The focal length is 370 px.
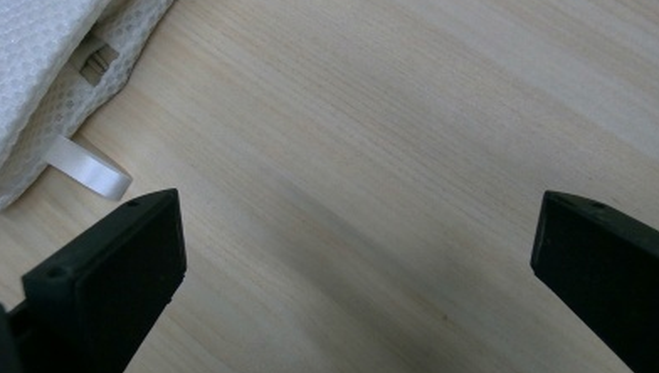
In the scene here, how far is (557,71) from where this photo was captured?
125mm

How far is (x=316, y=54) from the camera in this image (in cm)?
13.5

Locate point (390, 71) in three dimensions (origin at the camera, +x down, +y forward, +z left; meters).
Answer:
(-0.042, 0.132, -0.022)

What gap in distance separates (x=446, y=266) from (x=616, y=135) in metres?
0.072

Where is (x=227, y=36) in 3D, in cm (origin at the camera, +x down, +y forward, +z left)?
(-5.8, 13.9, 3.9)

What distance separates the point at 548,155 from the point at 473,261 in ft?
0.145

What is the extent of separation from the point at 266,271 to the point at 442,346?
6.6 centimetres

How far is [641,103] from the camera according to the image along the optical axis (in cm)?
12.2

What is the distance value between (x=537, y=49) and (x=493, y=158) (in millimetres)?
41

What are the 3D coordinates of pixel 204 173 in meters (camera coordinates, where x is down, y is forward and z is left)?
(-0.005, 0.137, 0.047)

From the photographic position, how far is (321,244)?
0.131 meters

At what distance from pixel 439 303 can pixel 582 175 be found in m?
0.065

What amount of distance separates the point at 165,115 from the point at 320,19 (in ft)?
0.229

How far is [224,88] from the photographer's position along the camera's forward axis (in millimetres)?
138

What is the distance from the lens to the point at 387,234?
0.129 m

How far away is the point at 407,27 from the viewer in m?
0.132

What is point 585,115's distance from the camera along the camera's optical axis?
0.406 ft

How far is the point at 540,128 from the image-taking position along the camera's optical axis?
0.125 m
